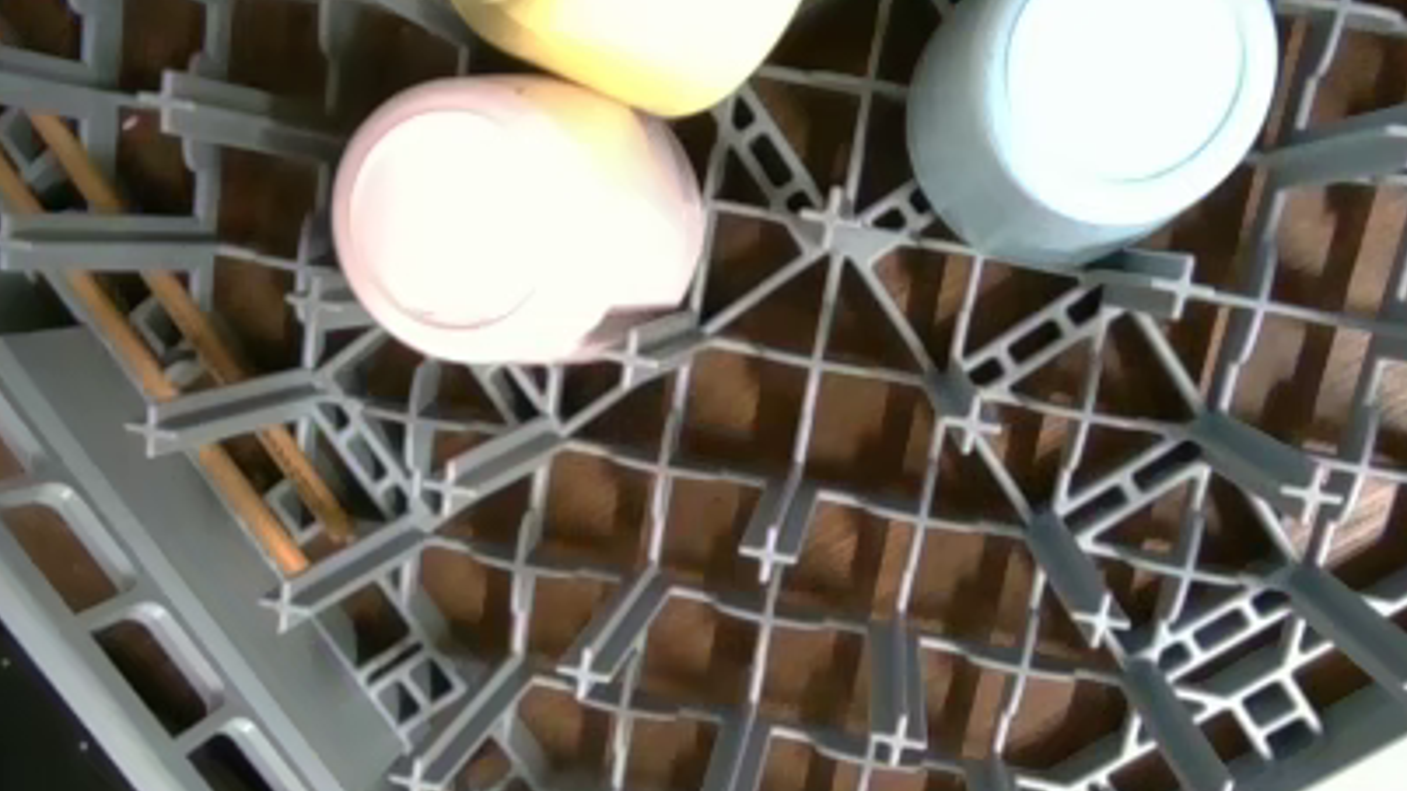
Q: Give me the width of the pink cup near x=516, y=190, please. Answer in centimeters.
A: 5.8 centimeters
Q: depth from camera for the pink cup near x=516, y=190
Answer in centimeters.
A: 23.1 centimeters
